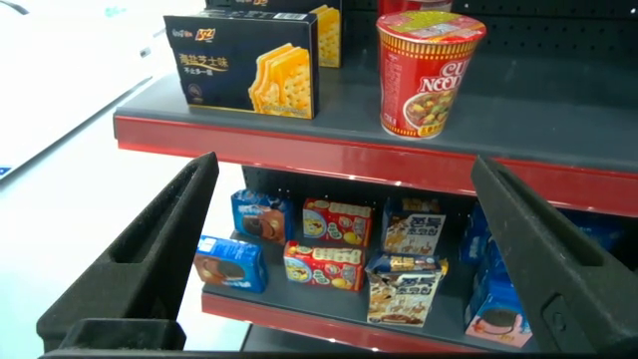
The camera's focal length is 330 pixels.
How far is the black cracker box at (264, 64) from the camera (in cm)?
33.9
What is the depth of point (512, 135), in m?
0.305
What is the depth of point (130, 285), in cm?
7.3
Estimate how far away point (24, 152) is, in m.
1.471
